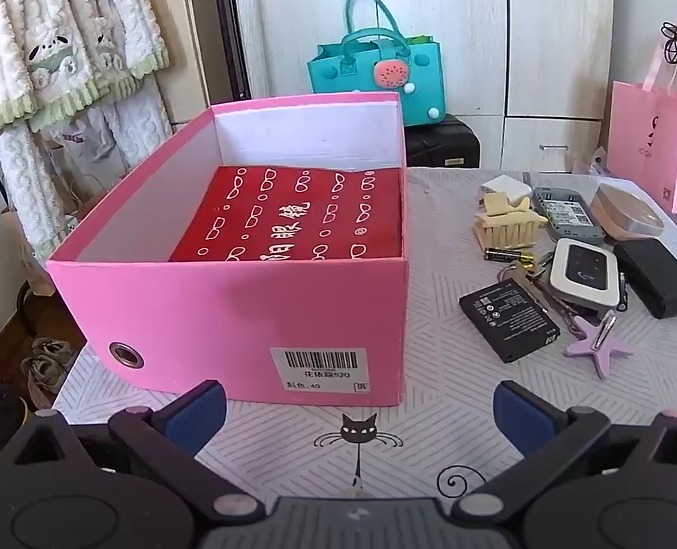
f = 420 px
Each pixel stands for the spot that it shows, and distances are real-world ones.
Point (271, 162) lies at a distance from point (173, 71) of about 93.0cm.
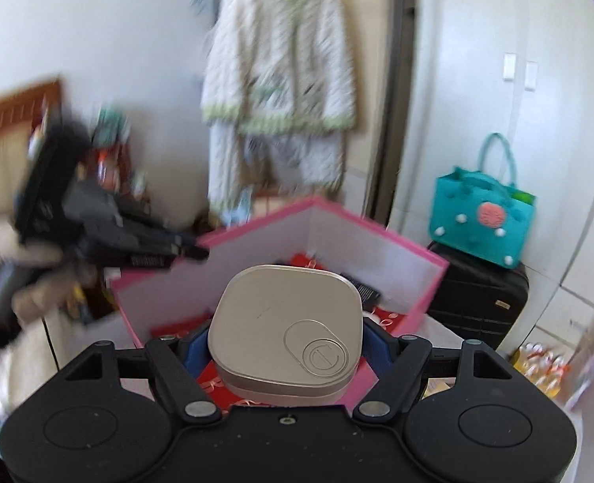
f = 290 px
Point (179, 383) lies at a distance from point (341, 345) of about 6.1cm.
